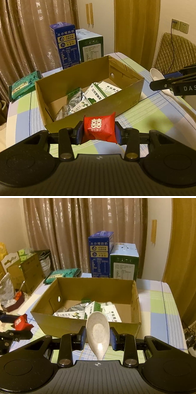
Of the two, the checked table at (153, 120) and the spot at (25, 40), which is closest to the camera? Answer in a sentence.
The closer one is the checked table at (153, 120).

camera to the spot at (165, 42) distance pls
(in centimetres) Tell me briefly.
Around 74.0 centimeters.

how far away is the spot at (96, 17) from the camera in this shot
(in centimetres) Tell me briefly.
76.6 centimeters or so.

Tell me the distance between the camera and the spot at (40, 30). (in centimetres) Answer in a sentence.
I'd estimate 103.5 centimeters.

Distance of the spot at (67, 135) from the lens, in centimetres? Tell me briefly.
8.5 centimeters.

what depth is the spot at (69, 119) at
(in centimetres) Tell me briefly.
Roughly 26.5 centimeters from the viewpoint.

